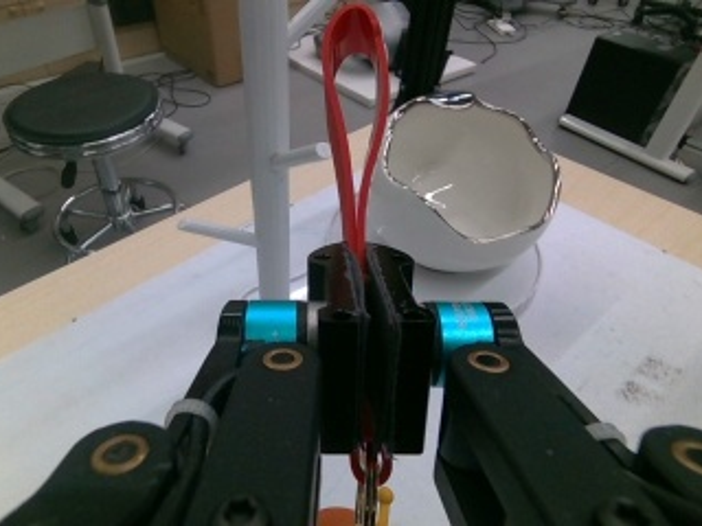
Operator: From where this photo was taken, how far away is the surface at column 279, row 172?
Robot: approximately 0.231 m
Operator: Estimate the real-world distance between the surface at column 178, row 79 and the surface at column 216, row 161.
Robot: approximately 0.742 m
Operator: Which of the two, the surface at column 521, row 106 or the surface at column 266, row 318, is further from the camera?
Robot: the surface at column 521, row 106
Operator: Which of the surface at column 553, row 226 or the surface at column 371, row 375 is the shorter distance from the camera?
Robot: the surface at column 371, row 375
Operator: What distance separates the surface at column 553, row 226 from the surface at column 521, row 106?
Robot: approximately 1.945 m
Operator: The surface at column 371, row 375 and the surface at column 266, row 318: distance?
Robot: approximately 0.022 m
Operator: Give me the depth of the surface at column 216, row 161.
Robot: approximately 1.655 m
